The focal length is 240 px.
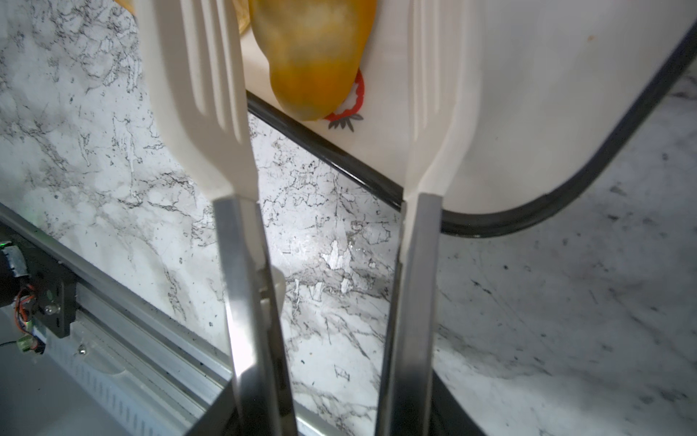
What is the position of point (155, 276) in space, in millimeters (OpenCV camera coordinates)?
(-150, 52, 201)

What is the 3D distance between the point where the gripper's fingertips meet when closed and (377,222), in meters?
0.06

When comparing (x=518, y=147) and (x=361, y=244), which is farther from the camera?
(x=361, y=244)

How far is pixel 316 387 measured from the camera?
152 mm

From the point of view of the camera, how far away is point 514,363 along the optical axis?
0.11 meters

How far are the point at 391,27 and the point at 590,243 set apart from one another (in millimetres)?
120

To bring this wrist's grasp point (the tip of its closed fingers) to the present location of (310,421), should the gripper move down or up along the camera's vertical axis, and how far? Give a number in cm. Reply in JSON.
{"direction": "down", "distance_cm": 7.6}

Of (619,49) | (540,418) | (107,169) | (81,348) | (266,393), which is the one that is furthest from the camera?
(81,348)

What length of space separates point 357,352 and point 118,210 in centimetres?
22.7

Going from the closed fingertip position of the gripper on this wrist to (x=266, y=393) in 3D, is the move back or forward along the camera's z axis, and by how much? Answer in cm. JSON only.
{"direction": "back", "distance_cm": 3.8}

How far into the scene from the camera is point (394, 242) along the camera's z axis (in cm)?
12.5

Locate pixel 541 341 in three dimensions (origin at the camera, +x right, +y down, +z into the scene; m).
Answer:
(0.089, 0.054, 0.106)

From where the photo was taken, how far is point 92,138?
21.6 centimetres

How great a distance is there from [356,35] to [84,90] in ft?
0.85

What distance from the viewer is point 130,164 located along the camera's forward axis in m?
0.20

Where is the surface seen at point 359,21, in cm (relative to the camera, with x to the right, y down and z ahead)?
(0.9, -7.0, 9.7)

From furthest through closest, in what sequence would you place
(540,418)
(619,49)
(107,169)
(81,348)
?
1. (81,348)
2. (107,169)
3. (540,418)
4. (619,49)

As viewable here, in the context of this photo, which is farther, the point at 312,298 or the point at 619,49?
the point at 312,298

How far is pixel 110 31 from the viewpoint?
7.58 inches

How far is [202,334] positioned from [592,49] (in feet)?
0.86

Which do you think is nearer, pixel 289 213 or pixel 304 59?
pixel 304 59

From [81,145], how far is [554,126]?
343 millimetres

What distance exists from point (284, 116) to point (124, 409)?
1.025ft

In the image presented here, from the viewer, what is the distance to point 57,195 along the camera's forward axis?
248mm

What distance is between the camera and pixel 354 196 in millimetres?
131

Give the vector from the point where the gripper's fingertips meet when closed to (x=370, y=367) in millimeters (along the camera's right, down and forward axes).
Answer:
(19, 33, 43)

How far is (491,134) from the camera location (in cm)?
10.2
